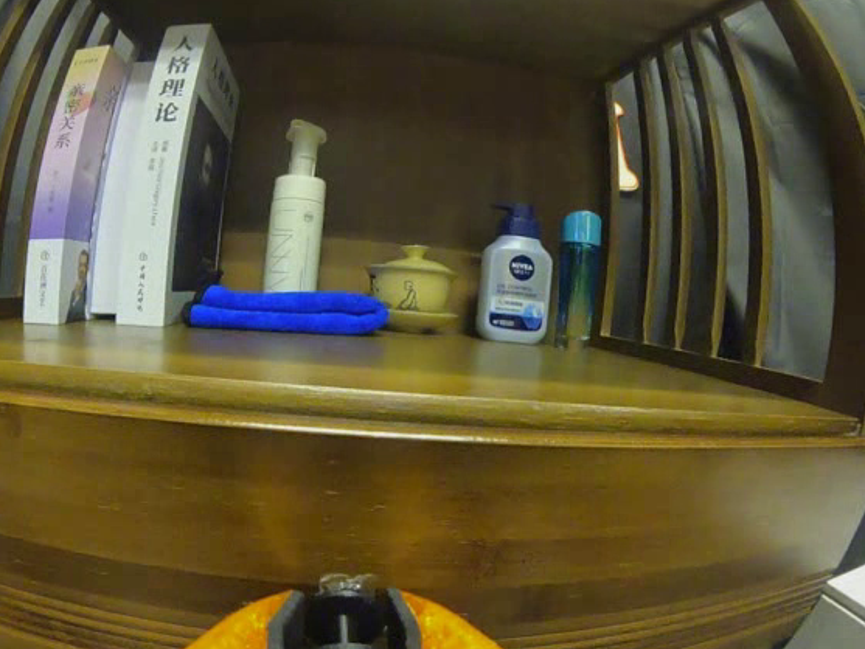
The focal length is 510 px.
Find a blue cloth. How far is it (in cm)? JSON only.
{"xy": [308, 312], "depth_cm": 34.1}
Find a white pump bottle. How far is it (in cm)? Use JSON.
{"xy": [302, 188], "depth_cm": 37.0}
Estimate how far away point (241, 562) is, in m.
0.155
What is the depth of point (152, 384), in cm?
15.6
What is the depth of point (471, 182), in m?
0.471
